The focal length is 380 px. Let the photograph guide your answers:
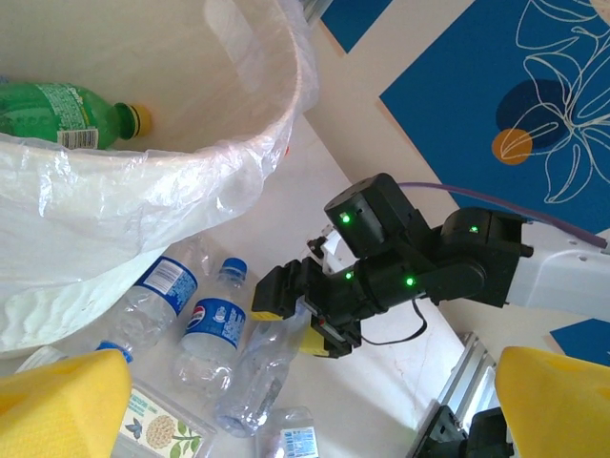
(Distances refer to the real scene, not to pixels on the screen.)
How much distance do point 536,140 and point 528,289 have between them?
1.340ft

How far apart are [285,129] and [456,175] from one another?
0.585 meters

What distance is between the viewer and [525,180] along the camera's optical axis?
0.625m

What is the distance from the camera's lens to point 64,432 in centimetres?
7.1

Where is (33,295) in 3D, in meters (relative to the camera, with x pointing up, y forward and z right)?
(-0.035, 0.197, -0.144)

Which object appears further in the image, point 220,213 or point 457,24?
point 457,24

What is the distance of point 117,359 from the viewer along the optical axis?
0.090 meters

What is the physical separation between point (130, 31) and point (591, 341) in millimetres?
795

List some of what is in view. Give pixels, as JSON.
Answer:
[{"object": "clear bottle", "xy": [250, 372]}]

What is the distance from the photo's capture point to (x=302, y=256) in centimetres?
57.3

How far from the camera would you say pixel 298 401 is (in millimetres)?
446

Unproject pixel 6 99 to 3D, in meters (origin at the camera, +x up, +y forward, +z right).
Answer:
(0.085, 0.245, -0.198)

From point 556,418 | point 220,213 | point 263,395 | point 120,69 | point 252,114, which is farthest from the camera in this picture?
point 263,395

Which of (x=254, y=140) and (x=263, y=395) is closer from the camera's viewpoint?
(x=254, y=140)

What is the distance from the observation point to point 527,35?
571mm

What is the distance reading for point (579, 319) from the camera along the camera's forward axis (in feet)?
2.087

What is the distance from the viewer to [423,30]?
656 mm

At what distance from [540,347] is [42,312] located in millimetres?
772
